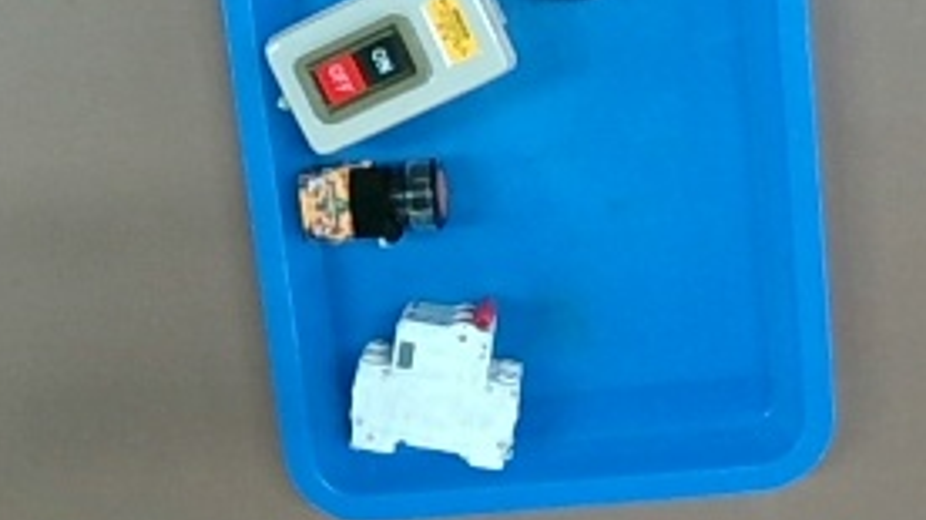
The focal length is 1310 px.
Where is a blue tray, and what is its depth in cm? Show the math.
Pixel: (635, 226)
Opposite edges: (245, 183), (816, 126)
Span in the image = √((816 − 245)² + (183 − 126)²) = 574 px
Actual span ≈ 26.4 cm
Distance = focal length × actual span ÷ span in the image = 1310 × 26.4 ÷ 574 = 60.3 cm
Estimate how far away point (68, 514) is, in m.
0.67
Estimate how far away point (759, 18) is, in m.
0.60
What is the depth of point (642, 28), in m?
0.61
